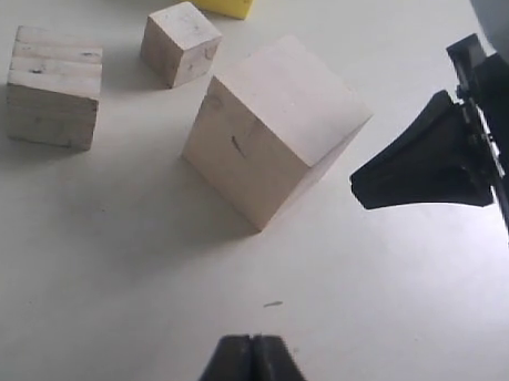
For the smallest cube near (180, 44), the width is 5.9 centimeters.
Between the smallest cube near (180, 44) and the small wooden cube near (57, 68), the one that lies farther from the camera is the smallest cube.
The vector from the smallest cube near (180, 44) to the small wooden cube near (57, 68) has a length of 9.2 centimeters.
